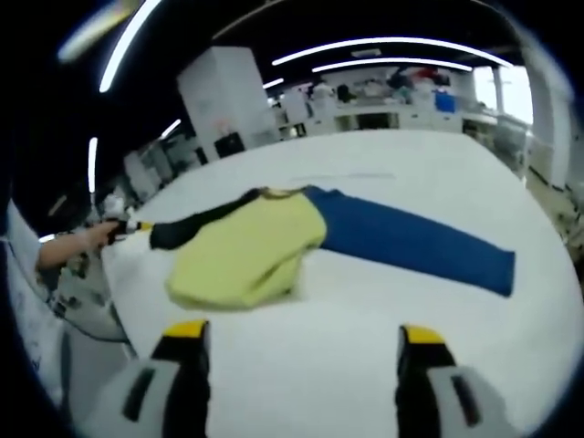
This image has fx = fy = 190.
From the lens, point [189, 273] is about 28 centimetres away.
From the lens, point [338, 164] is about 53 centimetres away.
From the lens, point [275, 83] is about 384 centimetres away.
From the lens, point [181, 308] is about 27 centimetres away.
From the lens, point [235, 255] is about 32 centimetres away.
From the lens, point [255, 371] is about 17 centimetres away.
